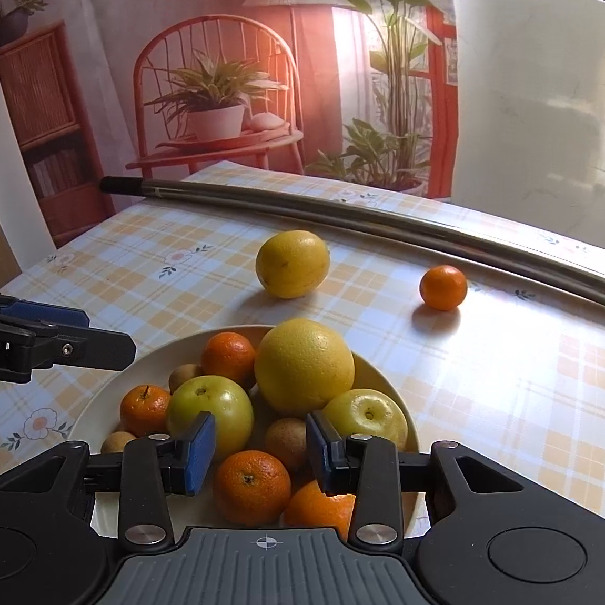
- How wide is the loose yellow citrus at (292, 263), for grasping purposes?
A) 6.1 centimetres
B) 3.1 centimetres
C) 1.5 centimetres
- A
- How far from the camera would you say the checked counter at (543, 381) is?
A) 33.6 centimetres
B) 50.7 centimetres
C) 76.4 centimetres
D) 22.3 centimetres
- D
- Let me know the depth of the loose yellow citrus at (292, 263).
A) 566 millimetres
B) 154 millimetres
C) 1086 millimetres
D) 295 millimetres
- D
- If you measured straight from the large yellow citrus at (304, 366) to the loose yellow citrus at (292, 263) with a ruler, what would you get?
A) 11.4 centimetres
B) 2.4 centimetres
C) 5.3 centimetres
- A
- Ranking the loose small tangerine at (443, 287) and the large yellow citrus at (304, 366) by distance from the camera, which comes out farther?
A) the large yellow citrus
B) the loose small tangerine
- B
